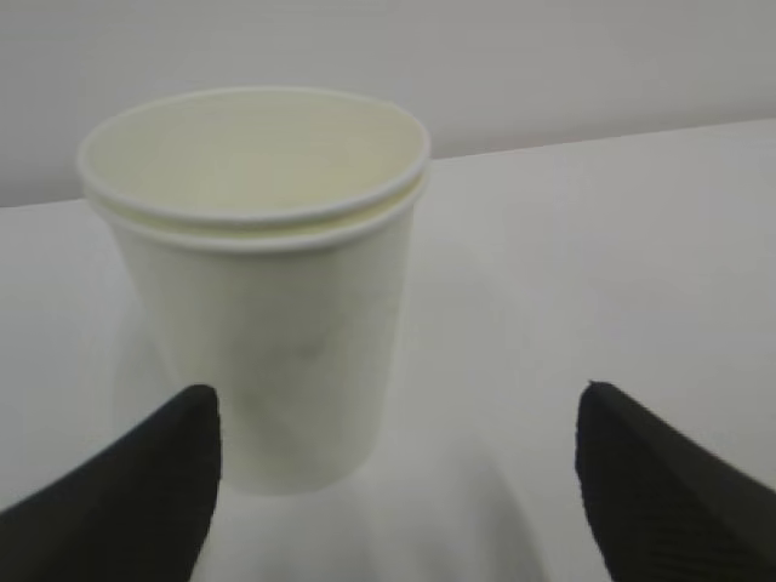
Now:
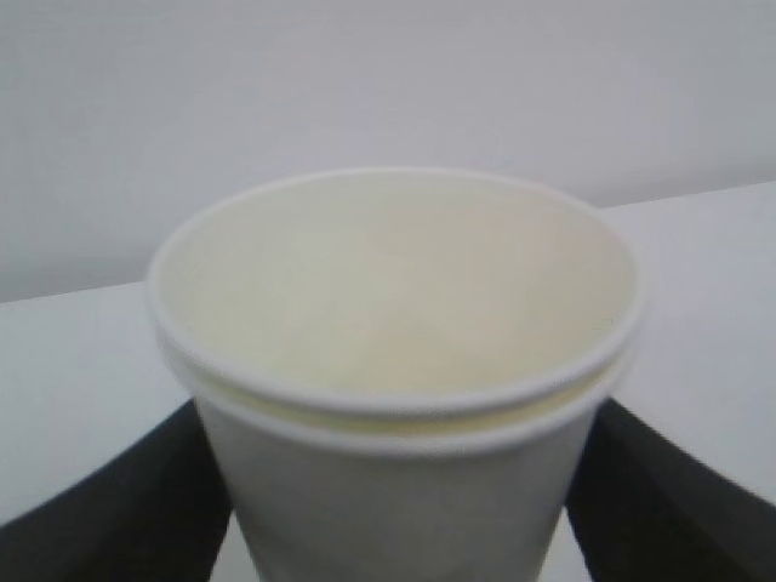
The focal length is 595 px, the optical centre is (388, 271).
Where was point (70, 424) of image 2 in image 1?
[68, 298]
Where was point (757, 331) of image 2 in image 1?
[642, 244]
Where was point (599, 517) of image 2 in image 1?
on the gripper
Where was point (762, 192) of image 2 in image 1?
[685, 134]
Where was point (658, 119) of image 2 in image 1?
[595, 65]
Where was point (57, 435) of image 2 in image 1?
[58, 305]
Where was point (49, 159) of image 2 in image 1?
[43, 82]
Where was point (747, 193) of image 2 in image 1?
[672, 135]
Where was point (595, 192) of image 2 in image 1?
[538, 131]
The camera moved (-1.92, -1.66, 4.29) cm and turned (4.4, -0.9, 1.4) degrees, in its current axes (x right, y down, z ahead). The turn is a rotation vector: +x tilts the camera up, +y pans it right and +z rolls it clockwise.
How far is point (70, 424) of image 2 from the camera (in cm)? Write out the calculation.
Same point in image 1: (68, 298)
Lens distortion: small
With the camera's turn undone = (68, 298) rotated by (-4.4, 0.9, -1.4) degrees = (79, 351)
Disparity in y = 351 - 424 = -73 px
Pixels from centre = 351 - 271 = 80 px
Depth = (focal length · move down - pixels from centre · move ahead) / disparity = (595 · (-1.66) - 80 · 4.29) / (-73) = (-987.7 - 343.2) / (-73) = -1330.9 / (-73) = 18.2 cm
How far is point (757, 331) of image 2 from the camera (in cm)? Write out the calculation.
Same point in image 1: (642, 244)
Lens distortion: small
With the camera's turn undone = (642, 244) rotated by (-4.4, 0.9, -1.4) degrees = (653, 283)
Disparity in x = 653 - 757 = -104 px
Pixels from centre = 653 - 388 = 265 px
Depth = (focal length · move right - pixels from centre · move ahead) / disparity = (595 · (-1.92) - 265 · 4.29) / (-104) = (-1142.4 - 1136.85) / (-104) = -2279.25 / (-104) = 21.9 cm
